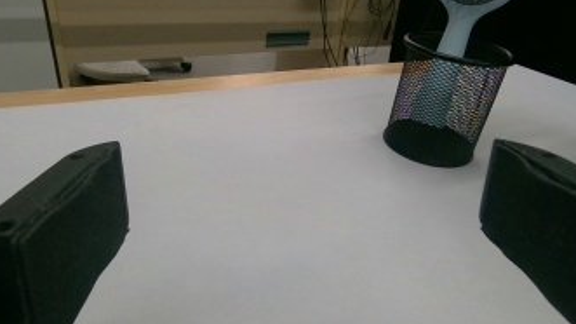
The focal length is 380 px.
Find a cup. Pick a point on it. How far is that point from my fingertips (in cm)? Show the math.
Where the fingertips would meet: pixel (295, 157), depth ≈ 11.4 cm
Cup: pixel (448, 84), depth ≈ 30.0 cm
Forward = object depth − fingertip depth = 30.0 − 11.4 = 18.6 cm
Right of the fingertips ≈ 13.8 cm
Down from the fingertips ≈ -4.6 cm
Distance = √(forward² + right² + down²) = √(18.6² + 13.8² + (-4.6)²) = 23.6 cm
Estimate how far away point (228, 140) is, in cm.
34.4
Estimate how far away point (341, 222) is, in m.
0.256
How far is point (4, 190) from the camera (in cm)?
25.6
